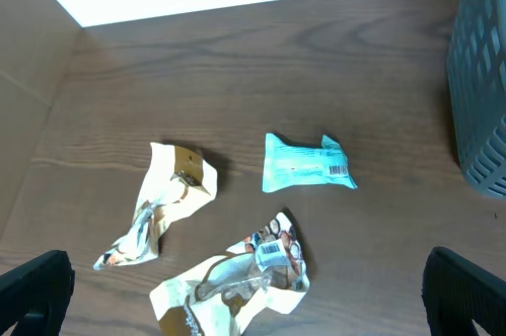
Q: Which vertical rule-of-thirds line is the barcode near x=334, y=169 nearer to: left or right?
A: right
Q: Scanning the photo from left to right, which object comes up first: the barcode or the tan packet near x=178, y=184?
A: the tan packet
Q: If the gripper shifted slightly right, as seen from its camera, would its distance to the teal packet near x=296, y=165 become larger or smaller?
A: smaller
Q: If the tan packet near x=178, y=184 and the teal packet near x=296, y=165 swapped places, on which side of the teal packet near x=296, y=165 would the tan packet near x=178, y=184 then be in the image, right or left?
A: right
